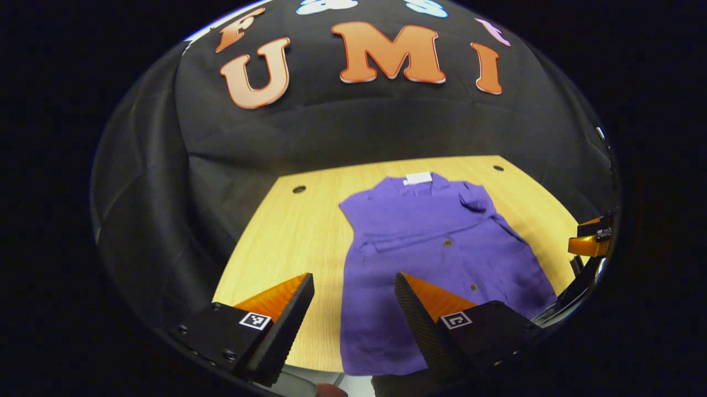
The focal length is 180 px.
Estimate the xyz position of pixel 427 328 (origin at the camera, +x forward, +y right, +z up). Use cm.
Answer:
(6.3, 3.8, -7.4)

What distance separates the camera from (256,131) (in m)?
0.604

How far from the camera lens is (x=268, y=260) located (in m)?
0.388

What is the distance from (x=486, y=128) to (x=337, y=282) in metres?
0.896

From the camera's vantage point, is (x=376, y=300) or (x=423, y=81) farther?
(x=423, y=81)

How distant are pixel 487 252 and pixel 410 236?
198 millimetres

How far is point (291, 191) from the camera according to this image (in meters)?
0.670

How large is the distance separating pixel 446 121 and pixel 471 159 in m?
0.268

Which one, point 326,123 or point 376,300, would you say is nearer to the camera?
point 376,300

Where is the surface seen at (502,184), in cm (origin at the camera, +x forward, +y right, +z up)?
(51.8, 59.4, 8.0)

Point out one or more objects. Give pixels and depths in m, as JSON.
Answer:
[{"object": "purple garment", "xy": [436, 248], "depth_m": 0.354}, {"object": "pale wooden bench", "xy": [287, 231], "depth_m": 0.479}]

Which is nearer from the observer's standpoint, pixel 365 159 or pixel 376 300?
pixel 376 300

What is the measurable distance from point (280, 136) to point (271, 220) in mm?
394

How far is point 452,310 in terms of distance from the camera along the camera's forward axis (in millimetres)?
72

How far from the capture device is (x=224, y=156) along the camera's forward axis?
657 mm

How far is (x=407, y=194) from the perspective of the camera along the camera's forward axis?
0.552m

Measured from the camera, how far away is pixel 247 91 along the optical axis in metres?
0.466

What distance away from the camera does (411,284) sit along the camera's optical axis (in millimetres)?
117
